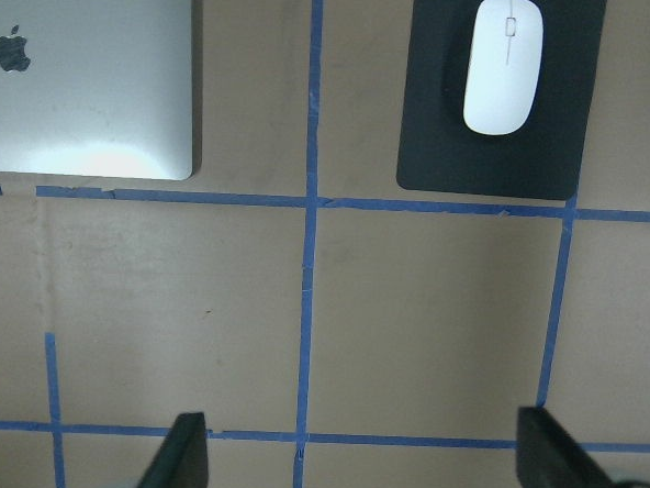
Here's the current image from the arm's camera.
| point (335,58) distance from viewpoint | 43.7 cm |
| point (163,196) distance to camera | 46.1 cm |
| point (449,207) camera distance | 46.8 cm |
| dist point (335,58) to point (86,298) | 31.9 cm |
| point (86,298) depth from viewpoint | 48.2 cm |
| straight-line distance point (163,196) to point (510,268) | 32.8 cm |
